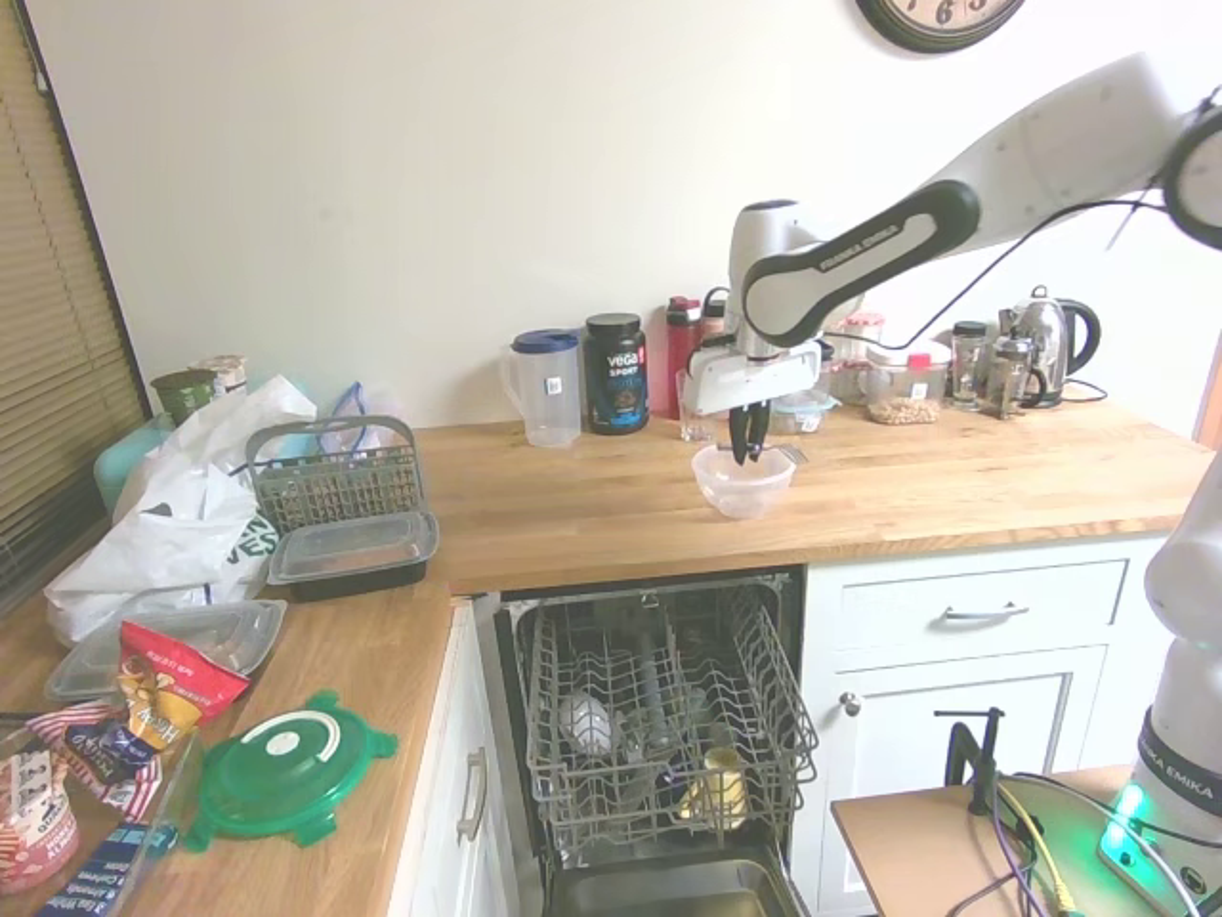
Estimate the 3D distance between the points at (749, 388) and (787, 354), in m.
0.07
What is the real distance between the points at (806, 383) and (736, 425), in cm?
11.2
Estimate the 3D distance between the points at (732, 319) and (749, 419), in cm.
14.7
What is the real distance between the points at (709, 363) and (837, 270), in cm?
22.2
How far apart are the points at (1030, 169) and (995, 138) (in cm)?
4.5
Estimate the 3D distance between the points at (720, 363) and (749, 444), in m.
0.15
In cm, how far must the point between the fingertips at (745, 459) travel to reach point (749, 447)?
1.9
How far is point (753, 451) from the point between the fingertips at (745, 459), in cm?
2.0
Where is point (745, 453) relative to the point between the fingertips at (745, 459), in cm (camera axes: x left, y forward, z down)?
0.4, -2.0, -0.8
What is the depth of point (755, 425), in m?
1.03
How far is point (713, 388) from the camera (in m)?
0.95
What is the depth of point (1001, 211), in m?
0.67
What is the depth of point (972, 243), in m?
0.69
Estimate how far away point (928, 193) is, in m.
0.68
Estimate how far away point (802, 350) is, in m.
0.98
